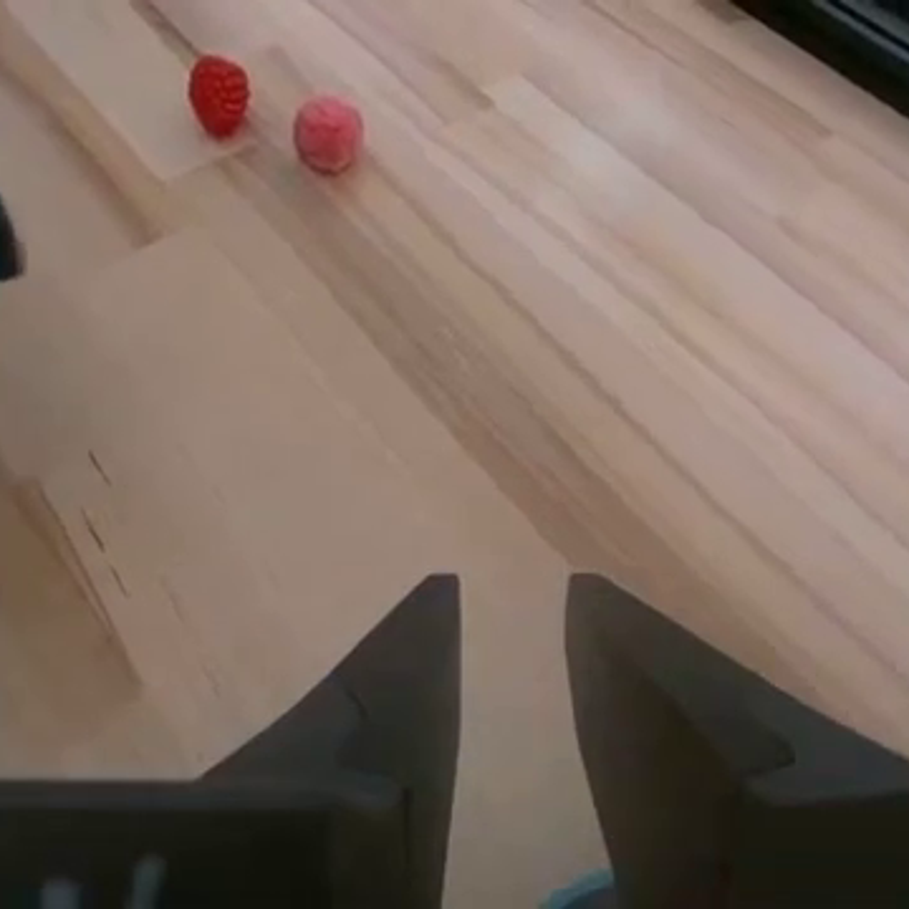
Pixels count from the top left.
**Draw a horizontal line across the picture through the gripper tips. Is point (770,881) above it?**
No.

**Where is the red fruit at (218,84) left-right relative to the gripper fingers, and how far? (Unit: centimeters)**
Approximately 9.5 centimeters to the left.

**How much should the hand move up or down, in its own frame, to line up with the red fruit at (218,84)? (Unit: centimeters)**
Nudge it 8.0 centimeters up.

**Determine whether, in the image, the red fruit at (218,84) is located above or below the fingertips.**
The red fruit at (218,84) appears above the fingertips in the image.

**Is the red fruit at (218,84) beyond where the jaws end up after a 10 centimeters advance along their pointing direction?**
Yes.

